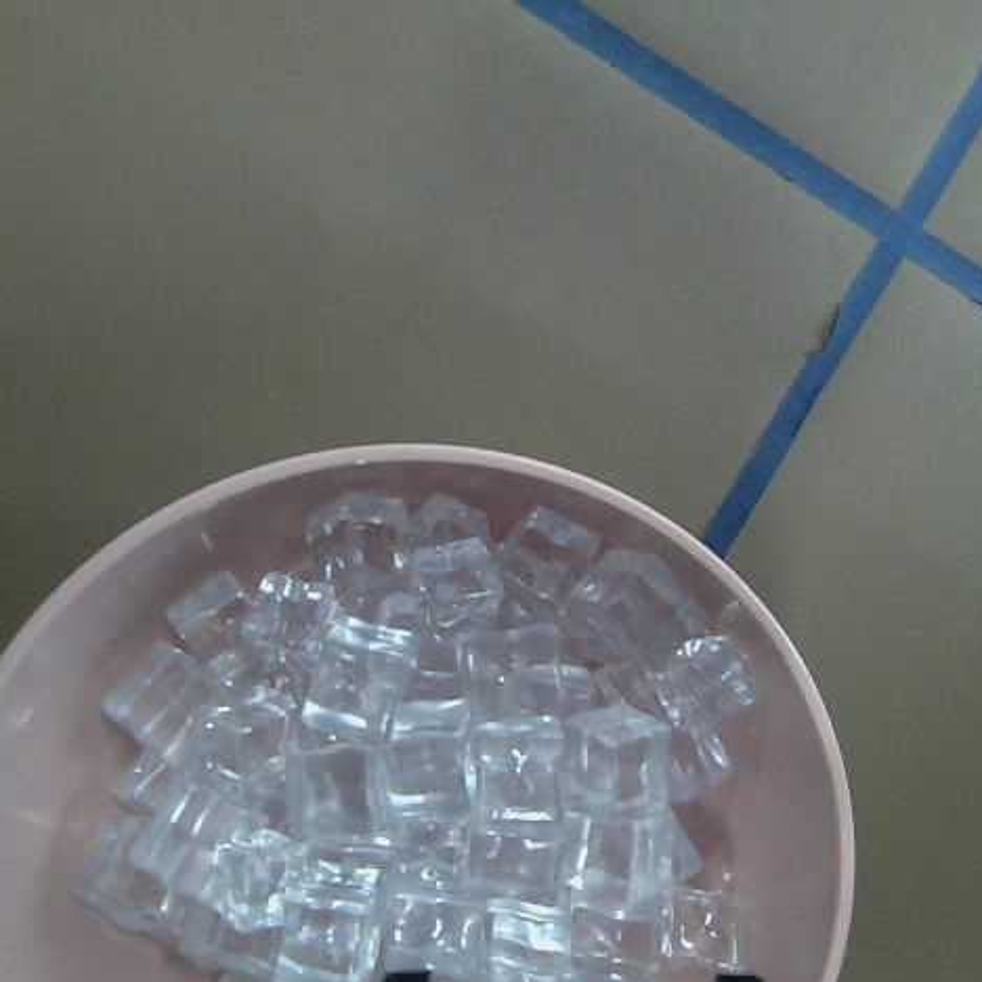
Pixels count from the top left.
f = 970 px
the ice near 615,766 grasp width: 3cm.
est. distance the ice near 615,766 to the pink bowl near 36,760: 14cm.
